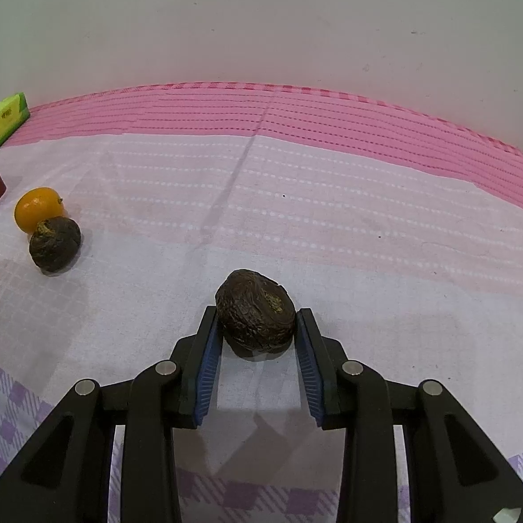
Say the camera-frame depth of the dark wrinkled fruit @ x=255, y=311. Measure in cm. 10.6 cm.
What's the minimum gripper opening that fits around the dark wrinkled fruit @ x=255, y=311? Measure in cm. Approximately 3.7 cm.
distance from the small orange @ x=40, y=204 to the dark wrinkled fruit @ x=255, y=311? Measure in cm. Around 15.9 cm.
